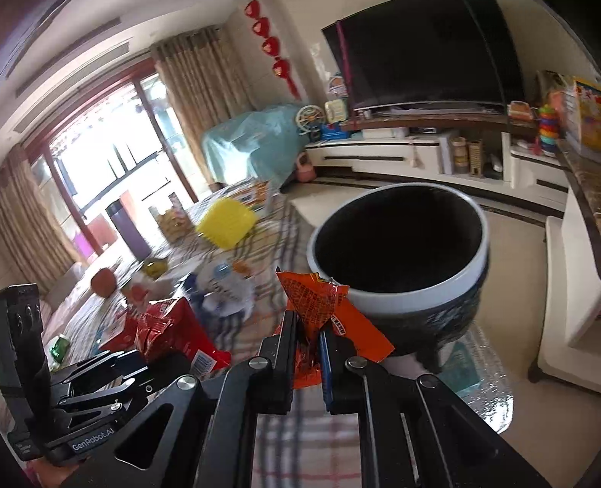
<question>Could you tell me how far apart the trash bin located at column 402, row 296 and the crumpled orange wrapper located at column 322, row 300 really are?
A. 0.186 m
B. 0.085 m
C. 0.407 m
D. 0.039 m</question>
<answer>B</answer>
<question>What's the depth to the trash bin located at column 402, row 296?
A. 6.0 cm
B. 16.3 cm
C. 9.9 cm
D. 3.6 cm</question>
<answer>B</answer>
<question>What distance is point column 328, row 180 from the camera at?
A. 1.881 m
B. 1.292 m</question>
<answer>A</answer>
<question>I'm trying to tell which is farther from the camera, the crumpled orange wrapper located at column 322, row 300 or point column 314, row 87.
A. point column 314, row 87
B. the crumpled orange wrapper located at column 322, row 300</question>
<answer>A</answer>
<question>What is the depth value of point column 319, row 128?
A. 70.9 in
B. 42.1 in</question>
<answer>A</answer>
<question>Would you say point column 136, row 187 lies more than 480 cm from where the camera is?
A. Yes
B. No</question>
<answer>B</answer>
